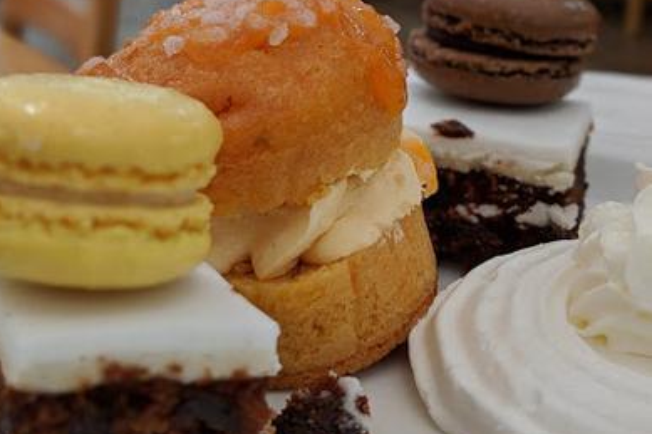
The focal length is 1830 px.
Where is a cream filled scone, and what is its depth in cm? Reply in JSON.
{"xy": [305, 163], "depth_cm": 35.0}
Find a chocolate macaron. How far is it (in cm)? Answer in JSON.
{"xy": [503, 37], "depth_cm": 43.1}
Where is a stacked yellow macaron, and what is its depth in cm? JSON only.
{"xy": [81, 180], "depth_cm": 28.8}
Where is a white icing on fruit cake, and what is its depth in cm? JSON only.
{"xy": [118, 330], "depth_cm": 28.6}
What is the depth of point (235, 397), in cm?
29.5
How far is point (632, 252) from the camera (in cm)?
35.2
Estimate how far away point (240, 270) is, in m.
0.358
